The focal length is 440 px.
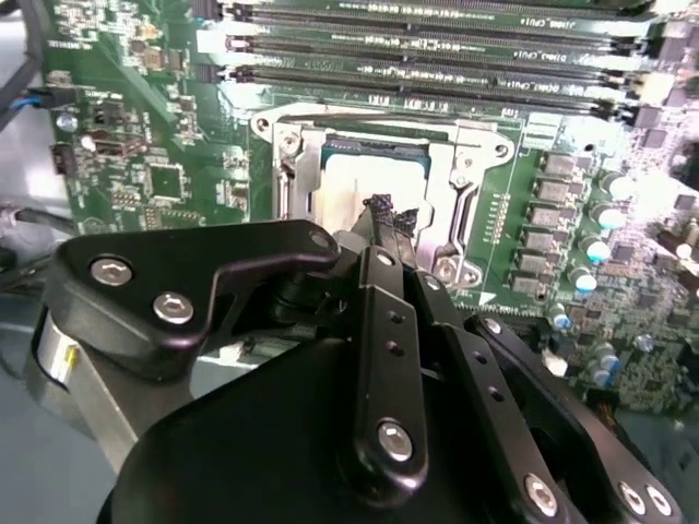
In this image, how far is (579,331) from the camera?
19.4cm

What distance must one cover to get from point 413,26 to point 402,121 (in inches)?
1.27

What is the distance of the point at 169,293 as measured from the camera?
0.074m

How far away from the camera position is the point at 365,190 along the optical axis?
172mm

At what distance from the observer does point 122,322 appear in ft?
0.216

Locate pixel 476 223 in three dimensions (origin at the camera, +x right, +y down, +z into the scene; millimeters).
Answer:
(54, -15, 180)

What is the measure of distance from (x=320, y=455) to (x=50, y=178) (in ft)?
0.727

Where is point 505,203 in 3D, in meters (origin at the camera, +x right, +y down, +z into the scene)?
(0.064, -0.023, 0.175)

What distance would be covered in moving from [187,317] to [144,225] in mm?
151

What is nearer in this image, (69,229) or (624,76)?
(624,76)

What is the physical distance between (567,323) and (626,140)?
77 mm

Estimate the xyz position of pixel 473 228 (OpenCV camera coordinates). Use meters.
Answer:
(0.052, -0.013, 0.181)

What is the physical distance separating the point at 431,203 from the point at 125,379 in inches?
5.16

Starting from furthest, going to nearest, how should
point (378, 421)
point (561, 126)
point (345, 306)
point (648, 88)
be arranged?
1. point (561, 126)
2. point (648, 88)
3. point (345, 306)
4. point (378, 421)

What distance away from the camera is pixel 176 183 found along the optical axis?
0.191 meters

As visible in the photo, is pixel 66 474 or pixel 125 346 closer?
pixel 125 346

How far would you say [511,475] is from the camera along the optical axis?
2.54 inches

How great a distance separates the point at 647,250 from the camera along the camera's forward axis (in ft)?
0.574

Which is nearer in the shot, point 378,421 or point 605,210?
point 378,421

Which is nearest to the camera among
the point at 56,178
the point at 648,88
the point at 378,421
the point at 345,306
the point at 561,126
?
the point at 378,421

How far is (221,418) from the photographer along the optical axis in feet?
0.205

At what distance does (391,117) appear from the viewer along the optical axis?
16.4 centimetres

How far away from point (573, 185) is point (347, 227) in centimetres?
9.0
